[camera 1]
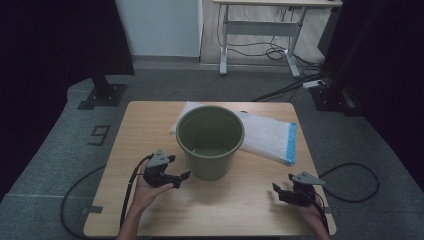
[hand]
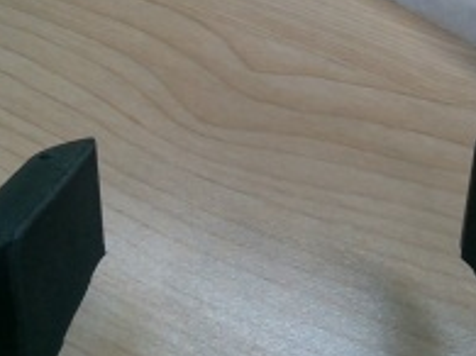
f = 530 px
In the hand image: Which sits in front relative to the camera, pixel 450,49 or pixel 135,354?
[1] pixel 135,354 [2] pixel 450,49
[1] pixel 135,354
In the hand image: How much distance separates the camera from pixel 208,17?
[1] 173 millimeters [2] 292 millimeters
[1] 173 millimeters
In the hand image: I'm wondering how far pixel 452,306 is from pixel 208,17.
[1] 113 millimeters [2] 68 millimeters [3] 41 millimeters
[1] 113 millimeters
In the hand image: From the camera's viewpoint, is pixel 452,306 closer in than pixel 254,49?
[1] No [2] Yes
[2] Yes
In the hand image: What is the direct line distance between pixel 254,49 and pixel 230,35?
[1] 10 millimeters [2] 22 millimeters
[1] 10 millimeters
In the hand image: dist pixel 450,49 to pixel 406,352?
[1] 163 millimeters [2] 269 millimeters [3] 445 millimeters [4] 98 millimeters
[4] 98 millimeters
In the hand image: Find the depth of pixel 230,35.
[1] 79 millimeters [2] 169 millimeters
[2] 169 millimeters
